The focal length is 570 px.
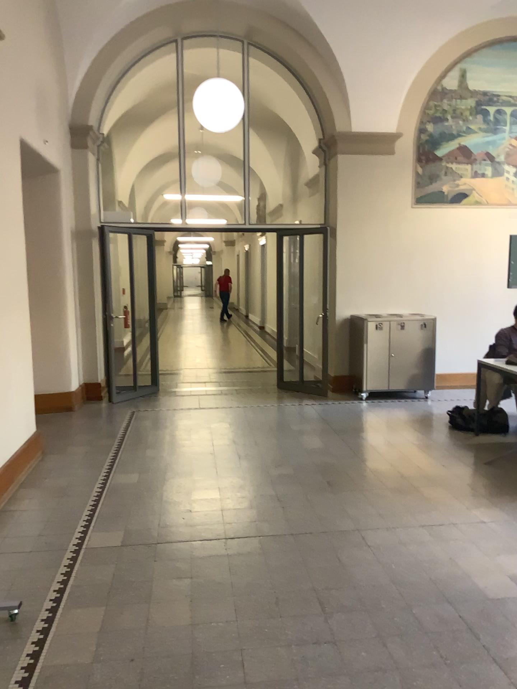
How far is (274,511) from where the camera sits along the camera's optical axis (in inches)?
146

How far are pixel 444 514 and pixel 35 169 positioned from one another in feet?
13.5

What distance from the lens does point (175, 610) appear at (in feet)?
8.64

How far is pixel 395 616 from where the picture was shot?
2568 mm

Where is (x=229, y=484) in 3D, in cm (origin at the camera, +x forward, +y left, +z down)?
(417, 21, 108)

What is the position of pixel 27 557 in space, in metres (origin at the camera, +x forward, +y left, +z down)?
(3.13, 1.26, 1.21)

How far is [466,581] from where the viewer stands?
284 cm

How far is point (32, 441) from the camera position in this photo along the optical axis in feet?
14.9

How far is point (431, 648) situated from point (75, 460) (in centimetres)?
319

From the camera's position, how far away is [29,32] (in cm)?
455

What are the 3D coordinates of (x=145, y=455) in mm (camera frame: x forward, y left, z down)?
(4781, 939, 989)

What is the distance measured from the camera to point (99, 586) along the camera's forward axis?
2.84m

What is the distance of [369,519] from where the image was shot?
357 centimetres

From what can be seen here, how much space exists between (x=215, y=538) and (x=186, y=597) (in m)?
0.62

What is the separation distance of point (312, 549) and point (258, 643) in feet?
2.81

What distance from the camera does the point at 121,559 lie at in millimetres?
3100
